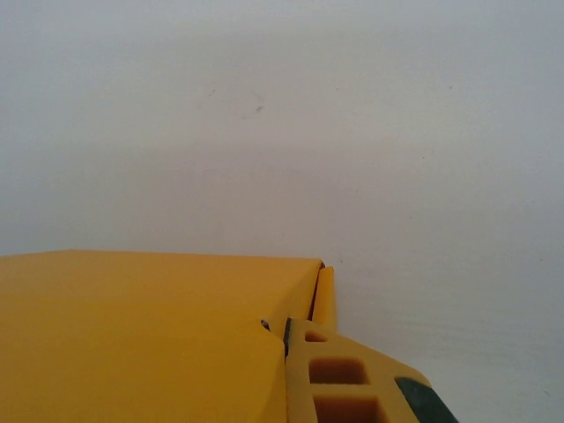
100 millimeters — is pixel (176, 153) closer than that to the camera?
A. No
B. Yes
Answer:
A
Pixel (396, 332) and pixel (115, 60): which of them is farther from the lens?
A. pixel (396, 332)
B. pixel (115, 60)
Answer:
B
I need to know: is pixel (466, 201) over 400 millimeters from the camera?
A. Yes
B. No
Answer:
B
